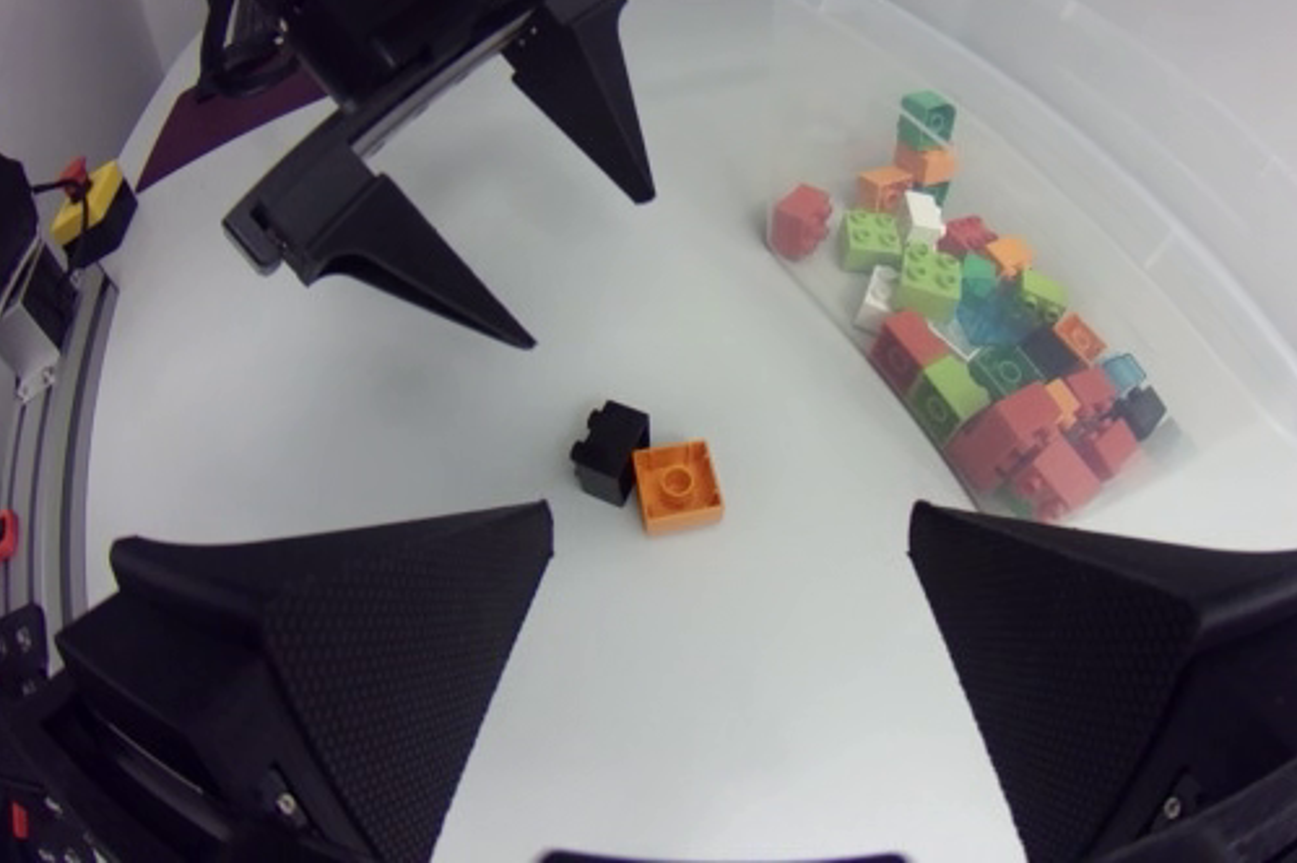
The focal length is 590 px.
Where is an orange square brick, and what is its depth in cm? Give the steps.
Location: (677, 487)
Endpoints: (640, 493), (716, 478)
Span in the image = sqrt((716 - 640)**2 + (493 - 478)**2) = 77 px
Actual span ~ 3.3 cm
Distance from the camera = focal length * actual span / span in the image = 590 * 3.3 / 77 = 25.3 cm
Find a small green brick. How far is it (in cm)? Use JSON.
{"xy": [926, 292], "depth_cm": 23.7}
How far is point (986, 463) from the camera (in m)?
0.246
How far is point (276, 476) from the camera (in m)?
0.225
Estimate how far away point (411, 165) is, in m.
0.365
